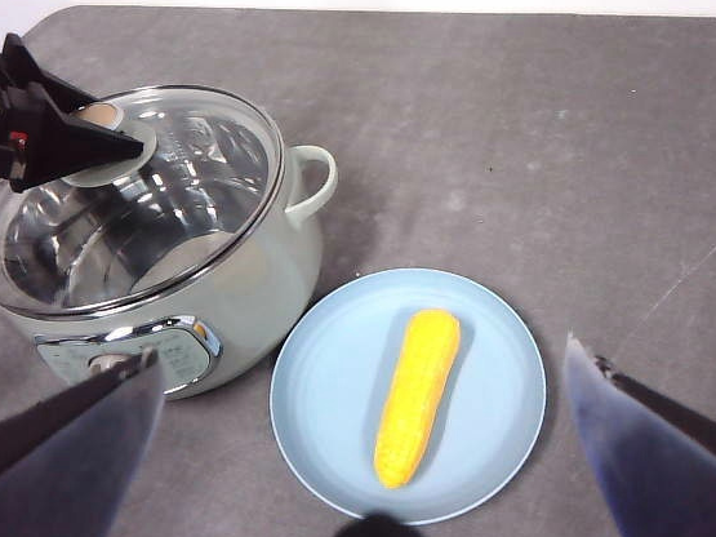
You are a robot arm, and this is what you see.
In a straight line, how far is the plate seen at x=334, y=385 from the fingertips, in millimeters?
326 mm
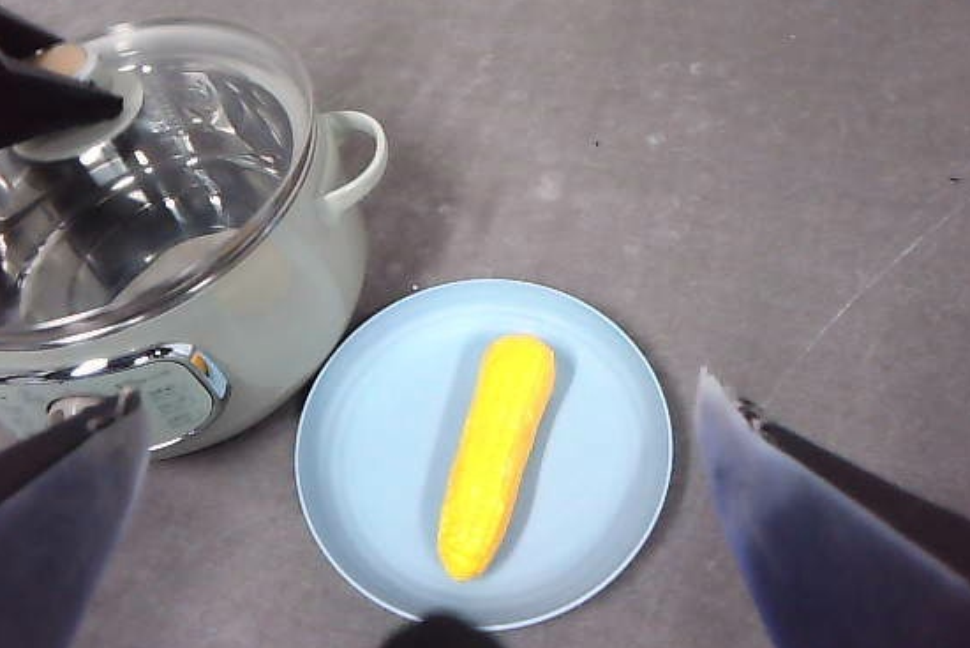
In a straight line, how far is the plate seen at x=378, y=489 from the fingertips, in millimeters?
314 mm
